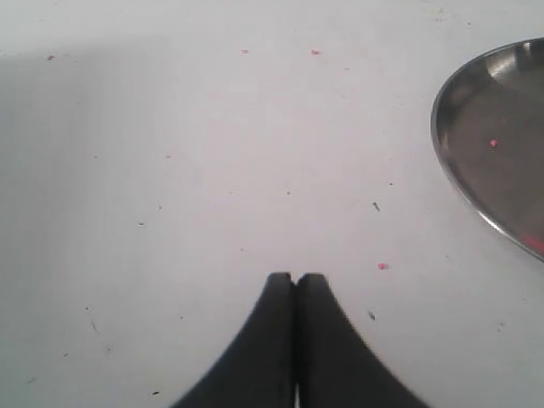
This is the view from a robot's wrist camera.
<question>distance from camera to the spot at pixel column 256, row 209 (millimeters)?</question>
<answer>About 312 millimeters.</answer>
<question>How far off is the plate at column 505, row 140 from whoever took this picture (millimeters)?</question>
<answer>About 343 millimeters.</answer>
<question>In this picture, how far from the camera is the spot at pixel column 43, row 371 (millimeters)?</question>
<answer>About 248 millimeters.</answer>
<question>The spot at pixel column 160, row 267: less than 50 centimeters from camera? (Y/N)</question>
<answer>Y.</answer>
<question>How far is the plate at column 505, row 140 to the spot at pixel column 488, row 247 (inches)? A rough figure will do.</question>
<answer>About 4 inches.</answer>
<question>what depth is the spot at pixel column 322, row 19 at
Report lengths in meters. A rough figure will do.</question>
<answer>About 0.49 meters.</answer>
